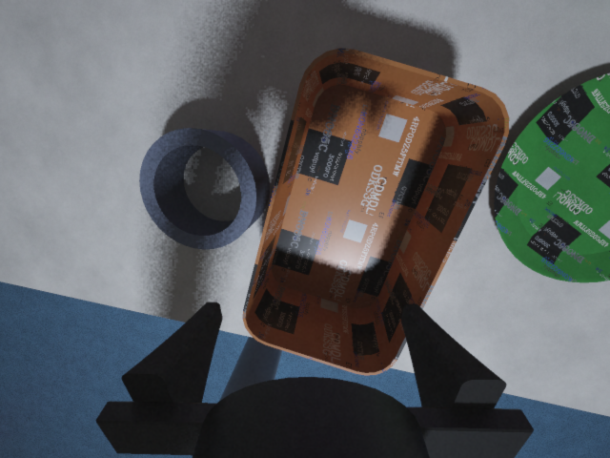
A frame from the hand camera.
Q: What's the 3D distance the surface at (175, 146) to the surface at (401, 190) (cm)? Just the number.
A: 20
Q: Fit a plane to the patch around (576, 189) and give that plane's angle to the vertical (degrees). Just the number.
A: 90
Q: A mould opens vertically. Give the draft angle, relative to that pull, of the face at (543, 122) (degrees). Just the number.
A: 66
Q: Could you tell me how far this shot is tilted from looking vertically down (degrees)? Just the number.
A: 18
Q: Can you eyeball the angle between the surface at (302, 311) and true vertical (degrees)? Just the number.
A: 0
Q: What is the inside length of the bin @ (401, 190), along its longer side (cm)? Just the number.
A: 20
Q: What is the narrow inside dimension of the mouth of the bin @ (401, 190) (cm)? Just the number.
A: 12
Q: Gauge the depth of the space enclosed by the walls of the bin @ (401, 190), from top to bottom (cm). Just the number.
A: 9
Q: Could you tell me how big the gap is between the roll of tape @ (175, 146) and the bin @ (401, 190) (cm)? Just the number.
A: 2
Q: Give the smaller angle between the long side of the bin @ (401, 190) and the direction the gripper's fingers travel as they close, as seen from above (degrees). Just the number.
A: 74
